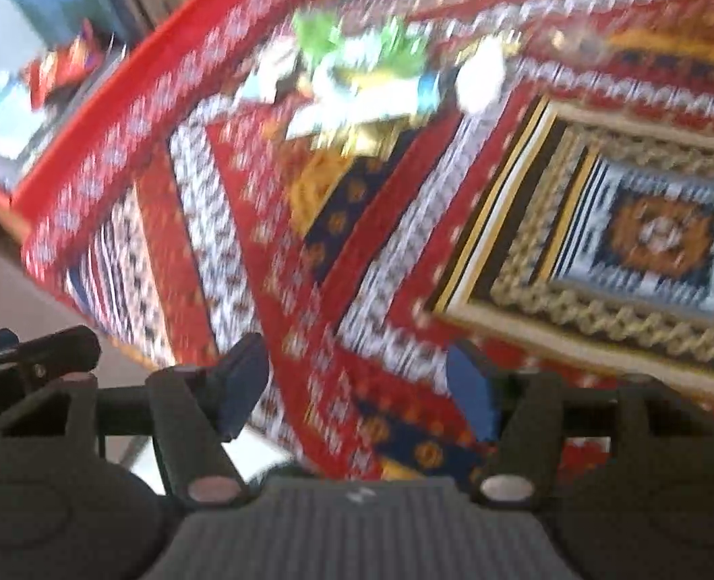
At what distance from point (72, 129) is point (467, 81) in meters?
0.402

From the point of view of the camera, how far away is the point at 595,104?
0.322 m

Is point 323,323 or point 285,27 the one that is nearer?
point 323,323

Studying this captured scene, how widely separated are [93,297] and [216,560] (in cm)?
39.5

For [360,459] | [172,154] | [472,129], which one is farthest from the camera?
[172,154]

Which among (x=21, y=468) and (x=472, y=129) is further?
(x=472, y=129)

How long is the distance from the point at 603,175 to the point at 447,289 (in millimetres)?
131

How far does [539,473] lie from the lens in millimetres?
63

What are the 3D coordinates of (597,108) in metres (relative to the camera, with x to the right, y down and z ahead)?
(0.176, -0.128, 0.320)

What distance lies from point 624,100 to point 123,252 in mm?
421

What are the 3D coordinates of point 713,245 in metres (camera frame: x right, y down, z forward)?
(0.216, -0.020, 0.249)

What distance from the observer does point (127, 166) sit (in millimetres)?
445

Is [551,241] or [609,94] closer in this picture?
[551,241]

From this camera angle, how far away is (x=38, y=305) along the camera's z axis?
727 millimetres

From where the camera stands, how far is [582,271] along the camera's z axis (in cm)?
27.2

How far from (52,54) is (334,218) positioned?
453 millimetres

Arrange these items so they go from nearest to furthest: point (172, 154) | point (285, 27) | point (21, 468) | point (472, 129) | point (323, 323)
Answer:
point (21, 468), point (323, 323), point (472, 129), point (172, 154), point (285, 27)

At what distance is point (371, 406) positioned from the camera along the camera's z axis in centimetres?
27.8

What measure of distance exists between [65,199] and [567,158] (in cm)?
44.4

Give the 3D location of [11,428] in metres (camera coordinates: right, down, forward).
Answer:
(-0.057, 0.025, 0.067)

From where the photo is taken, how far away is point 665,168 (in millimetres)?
283

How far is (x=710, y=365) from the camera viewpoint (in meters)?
0.222

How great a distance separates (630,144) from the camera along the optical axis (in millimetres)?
299
